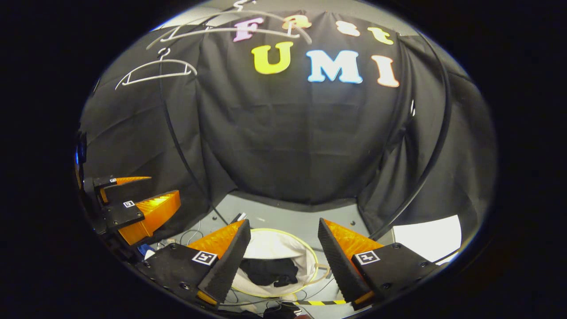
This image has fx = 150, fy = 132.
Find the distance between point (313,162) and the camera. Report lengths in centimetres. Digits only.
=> 91.6
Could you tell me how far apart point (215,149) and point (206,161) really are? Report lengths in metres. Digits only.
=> 0.144
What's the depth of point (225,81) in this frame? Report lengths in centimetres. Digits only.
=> 76.0
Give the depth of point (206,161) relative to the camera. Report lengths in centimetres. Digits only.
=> 101.5
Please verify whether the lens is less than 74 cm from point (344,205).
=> No.
